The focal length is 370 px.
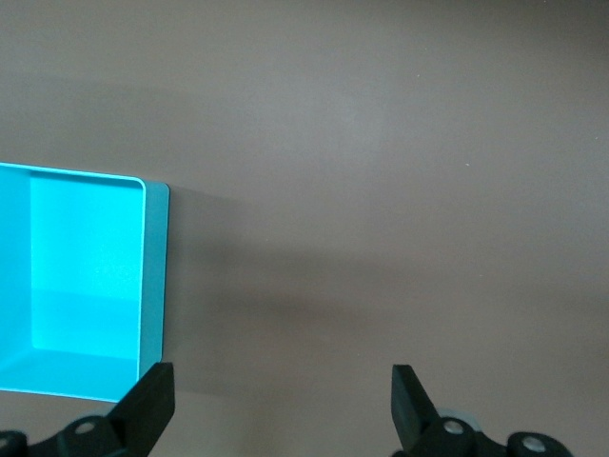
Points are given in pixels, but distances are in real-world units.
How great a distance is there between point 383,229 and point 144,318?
0.375m

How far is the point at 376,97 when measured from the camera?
21.61 inches

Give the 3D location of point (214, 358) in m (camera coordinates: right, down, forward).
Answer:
(-0.156, 0.211, 0.616)

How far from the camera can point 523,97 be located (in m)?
0.543

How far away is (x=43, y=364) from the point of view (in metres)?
0.583

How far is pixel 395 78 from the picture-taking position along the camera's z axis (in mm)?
544

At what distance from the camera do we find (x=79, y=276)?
599mm

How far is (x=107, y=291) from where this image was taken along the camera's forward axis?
23.69 inches

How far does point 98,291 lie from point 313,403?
40.3cm

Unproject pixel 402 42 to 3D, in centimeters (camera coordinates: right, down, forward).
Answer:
(14.0, -27.9, 53.7)

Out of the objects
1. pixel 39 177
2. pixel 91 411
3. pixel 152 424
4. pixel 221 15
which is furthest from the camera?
pixel 91 411

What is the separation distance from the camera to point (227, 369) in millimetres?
618

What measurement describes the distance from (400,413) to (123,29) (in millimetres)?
631

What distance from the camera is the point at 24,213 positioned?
571 millimetres

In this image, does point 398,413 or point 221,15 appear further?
point 221,15

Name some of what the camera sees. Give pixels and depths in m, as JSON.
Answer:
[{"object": "bin", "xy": [156, 286], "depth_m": 0.557}]

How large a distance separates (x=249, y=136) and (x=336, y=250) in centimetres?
22.1

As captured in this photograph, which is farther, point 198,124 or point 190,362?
point 190,362
